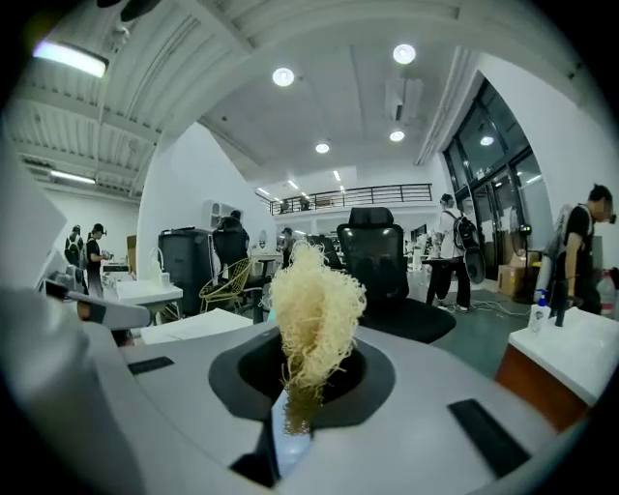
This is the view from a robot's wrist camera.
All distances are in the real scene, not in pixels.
Input: Let me check the distance from the point at (243, 332) to the point at (333, 202).
Output: 6.01 m.
Input: Estimate the distance from the camera to the point at (352, 247).
Output: 0.99 m.
Input: Give me the range from the camera to the point at (371, 189).
Output: 5.06 m.
Input: What depth does the camera see the point at (191, 155) at?
Output: 2.08 m.
Input: Quick one: depth of the point at (243, 332)?
Output: 0.07 m.
